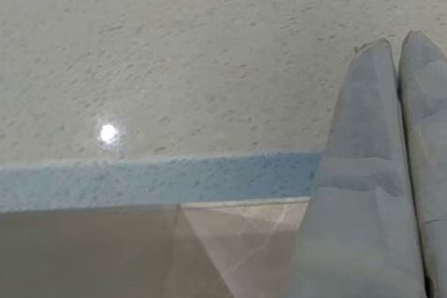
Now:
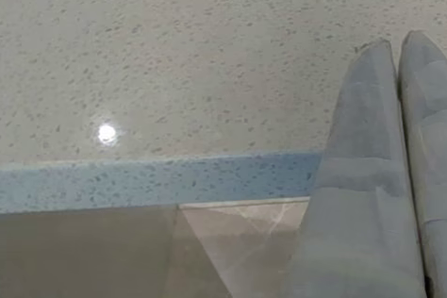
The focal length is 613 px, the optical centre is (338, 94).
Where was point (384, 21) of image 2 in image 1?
[387, 21]
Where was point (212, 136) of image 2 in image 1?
[215, 135]
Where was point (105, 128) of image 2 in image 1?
[108, 127]
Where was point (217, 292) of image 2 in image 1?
[218, 292]
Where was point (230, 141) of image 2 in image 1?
[233, 141]
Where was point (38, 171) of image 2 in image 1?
[41, 170]
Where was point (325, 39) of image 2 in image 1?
[328, 39]
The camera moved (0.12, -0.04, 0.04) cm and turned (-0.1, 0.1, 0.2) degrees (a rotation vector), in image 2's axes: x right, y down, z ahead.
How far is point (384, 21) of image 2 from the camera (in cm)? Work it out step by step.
In image 1: (387, 21)
Lens distortion: small
Corrected for the turn = (387, 21) rotated by (0.1, -0.1, -0.2) degrees = (386, 20)
Shift in x = 386 - 384 = 2 px, too small to triangulate
Depth ~ 38.3 cm
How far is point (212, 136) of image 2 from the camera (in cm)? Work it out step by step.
In image 1: (215, 135)
Lens distortion: small
Corrected for the turn = (215, 135) rotated by (0.1, -0.1, -0.2) degrees = (214, 134)
Shift in x = 214 - 212 = 2 px, too small to triangulate
Depth ~ 32.0 cm
